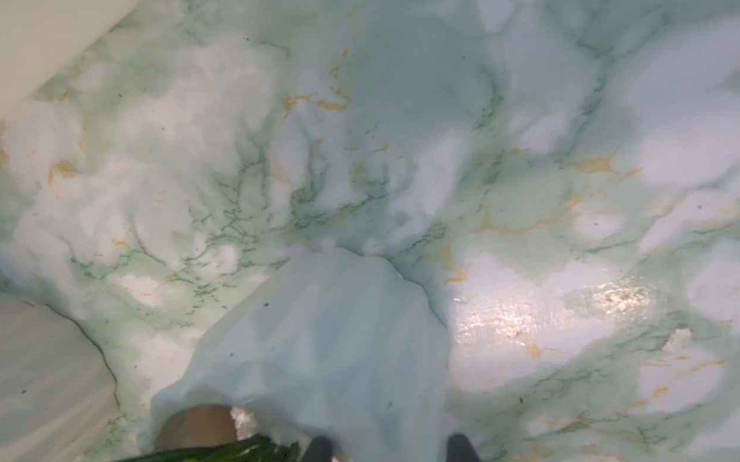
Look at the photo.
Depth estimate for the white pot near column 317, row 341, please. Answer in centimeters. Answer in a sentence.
Relative to the camera, the white pot near column 317, row 341 sits at a depth of 11.3 centimetres.

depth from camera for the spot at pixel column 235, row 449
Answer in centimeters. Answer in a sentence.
Relative to the camera, the spot at pixel column 235, row 449 sits at a depth of 11.2 centimetres.

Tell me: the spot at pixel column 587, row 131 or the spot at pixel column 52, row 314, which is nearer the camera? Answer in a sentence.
Looking at the spot at pixel column 587, row 131 and the spot at pixel column 52, row 314, what sits nearer the lens is the spot at pixel column 587, row 131.

